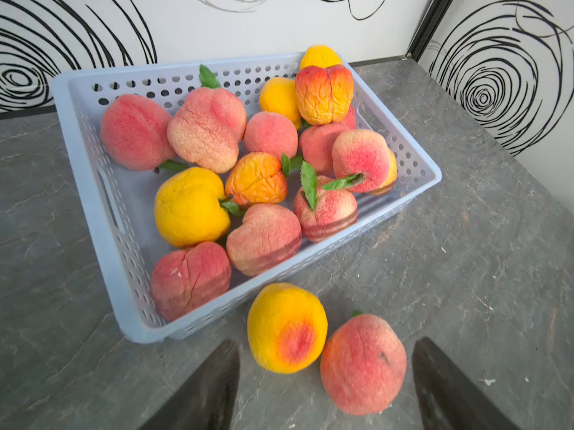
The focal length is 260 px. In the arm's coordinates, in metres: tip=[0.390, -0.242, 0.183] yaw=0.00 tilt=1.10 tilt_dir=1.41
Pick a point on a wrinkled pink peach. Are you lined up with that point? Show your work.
Wrinkled pink peach: pixel (135, 120)
Spot straight below the gripper: (274, 371)
Error right in the picture ~ -0.161 m
Error up in the picture ~ 0.196 m
Picture right, in the arm's axes = (cos(yaw), sin(yaw)) = (cos(0.00), sin(0.00)) = (1.000, 0.000)
Picture up, in the arm's axes = (-sin(yaw), cos(yaw)) = (0.000, 1.000)
Move = error right * picture right + error up * picture up = -0.161 * (1.000, 0.000) + 0.196 * (0.000, 1.000) = (-0.161, 0.196) m
Target = tip + move = (0.390, -0.242) + (-0.161, 0.196) = (0.229, -0.046) m
Distance to move = sqrt((-0.161)**2 + 0.196**2) = 0.254 m
Lined up (within 0.02 m)? 0.254 >= 0.02, so no
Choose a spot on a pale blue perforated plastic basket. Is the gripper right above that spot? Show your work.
Pale blue perforated plastic basket: pixel (244, 77)
Spot straight below the gripper: (274, 371)
Error right in the picture ~ -0.076 m
Error up in the picture ~ 0.315 m
Picture right, in the arm's axes = (cos(yaw), sin(yaw)) = (cos(0.00), sin(0.00)) = (1.000, 0.000)
Picture up, in the arm's axes = (-sin(yaw), cos(yaw)) = (0.000, 1.000)
Move = error right * picture right + error up * picture up = -0.076 * (1.000, 0.000) + 0.315 * (0.000, 1.000) = (-0.076, 0.315) m
Target = tip + move = (0.390, -0.242) + (-0.076, 0.315) = (0.314, 0.073) m
Distance to move = sqrt((-0.076)**2 + 0.315**2) = 0.324 m
Lined up (within 0.02 m)? 0.324 >= 0.02, so no
